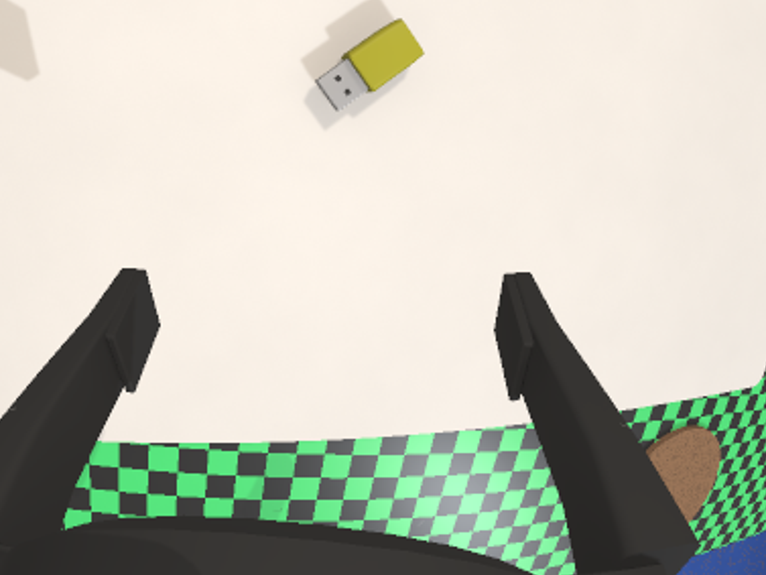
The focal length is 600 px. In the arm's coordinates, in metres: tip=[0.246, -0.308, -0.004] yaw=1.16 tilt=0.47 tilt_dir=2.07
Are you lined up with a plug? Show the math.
Plug: pixel (370, 64)
Spot straight below the gripper: (271, 229)
Gap right in the picture ≈ 0.030 m
Gap up in the picture ≈ 0.053 m
Picture right, in the arm's axes = (cos(yaw), sin(yaw)) = (cos(1.16), sin(1.16)) = (0.399, 0.917)
Picture up, in the arm's axes = (-sin(yaw), cos(yaw)) = (-0.917, 0.399)
Move = gap right * picture right + gap up * picture up = 0.030 * (0.399, 0.917) + 0.053 * (-0.917, 0.399) = (-0.037, 0.049) m
Goal = tip + move = (0.246, -0.308) + (-0.037, 0.049) = (0.209, -0.259) m
Distance to move = sqrt((-0.037)^2 + 0.049^2) = 0.061 m
Lined up (within 0.02 m)? 0.061 >= 0.02, so no
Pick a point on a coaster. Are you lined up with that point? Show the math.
Coaster: pixel (687, 466)
Spot straight below the gripper: (271, 229)
Gap right in the picture ≈ 0.220 m
Gap up in the picture ≈ -0.146 m
Picture right, in the arm's axes = (cos(yaw), sin(yaw)) = (cos(1.16), sin(1.16)) = (0.399, 0.917)
Picture up, in the arm's axes = (-sin(yaw), cos(yaw)) = (-0.917, 0.399)
Move = gap right * picture right + gap up * picture up = 0.220 * (0.399, 0.917) + (-0.146) * (-0.917, 0.399) = (0.222, 0.143) m
Goal = tip + move = (0.246, -0.308) + (0.222, 0.143) = (0.468, -0.165) m
Distance to move = sqrt(0.222^2 + 0.143^2) = 0.264 m
Lined up (within 0.02 m)? 0.264 >= 0.02, so no
